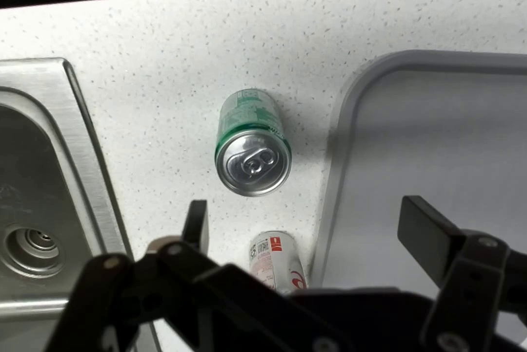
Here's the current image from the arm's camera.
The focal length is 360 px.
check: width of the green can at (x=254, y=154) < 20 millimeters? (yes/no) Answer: no
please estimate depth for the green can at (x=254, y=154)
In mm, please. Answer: 252 millimeters
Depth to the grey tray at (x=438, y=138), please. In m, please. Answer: 0.355 meters
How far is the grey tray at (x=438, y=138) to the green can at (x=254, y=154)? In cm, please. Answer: 21.6 centimeters
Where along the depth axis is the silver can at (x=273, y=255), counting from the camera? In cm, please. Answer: 37.2 centimeters
